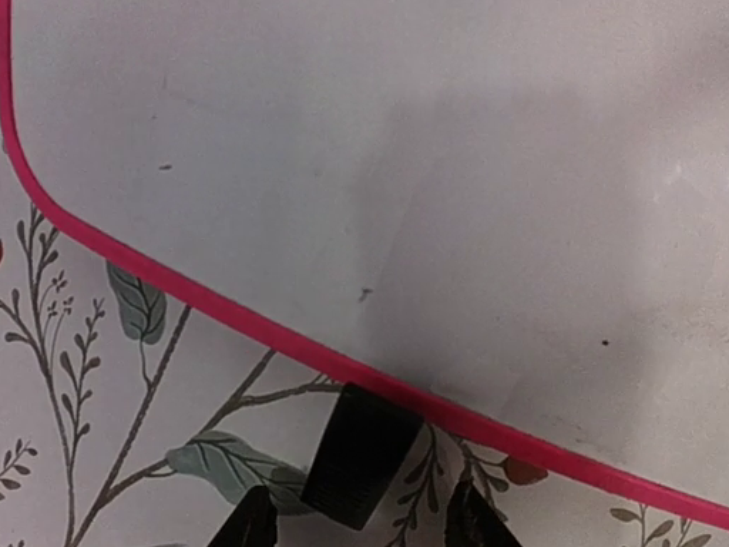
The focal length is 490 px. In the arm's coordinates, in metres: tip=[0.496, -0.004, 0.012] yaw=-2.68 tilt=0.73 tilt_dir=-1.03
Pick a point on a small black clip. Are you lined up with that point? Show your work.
Small black clip: pixel (369, 436)
Where the gripper would land if it went straight down: (360, 504)
Error right in the image ≈ 0.004 m
Error up in the image ≈ 0.016 m
Image right, in the arm's axes = (cos(yaw), sin(yaw)) = (cos(-2.68), sin(-2.68)) = (-0.895, -0.445)
Image up, in the arm's axes = (-sin(yaw), cos(yaw)) = (0.445, -0.895)
Move = error right * image right + error up * image up = 0.004 * (-0.895, -0.445) + 0.016 * (0.445, -0.895) = (0.004, -0.016) m
Goal = tip + move = (0.496, -0.004) + (0.004, -0.016) = (0.500, -0.020) m
Distance to move = sqrt(0.004^2 + (-0.016)^2) = 0.016 m
Lined up (within 0.02 m)? 0.016 < 0.02, so yes
